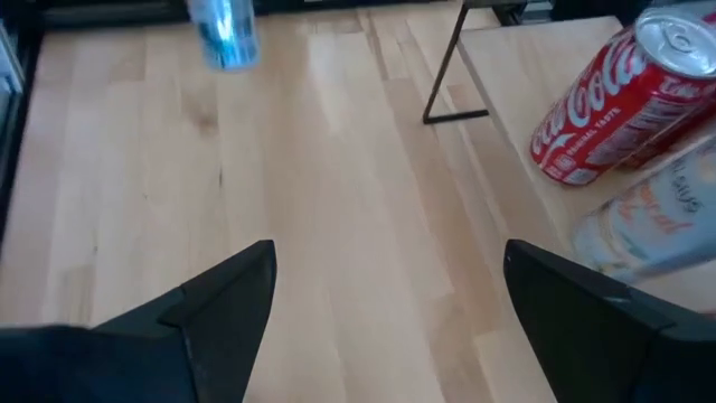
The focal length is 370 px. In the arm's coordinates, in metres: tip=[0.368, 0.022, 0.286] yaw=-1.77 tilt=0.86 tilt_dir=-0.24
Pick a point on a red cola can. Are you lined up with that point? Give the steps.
Red cola can: pixel (644, 83)
Spot straight below the gripper: (351, 360)
Error right in the picture ≈ 0.159 m
Error up in the picture ≈ 0.125 m
Picture right, in the arm's axes = (cos(yaw), sin(yaw)) = (cos(-1.77), sin(-1.77)) = (-0.198, -0.980)
Picture up, in the arm's axes = (-sin(yaw), cos(yaw)) = (0.980, -0.198)
Move = error right × picture right + error up × picture up = 0.159 × (-0.198, -0.980) + 0.125 × (0.980, -0.198) = (0.091, -0.181) m
Target = tip + move = (0.368, 0.022) + (0.091, -0.181) = (0.459, -0.159) m
Distance to move = √(0.091² + (-0.181)²) = 0.203 m
Lined up (within 0.02 m)? 0.203 ≥ 0.02, so no
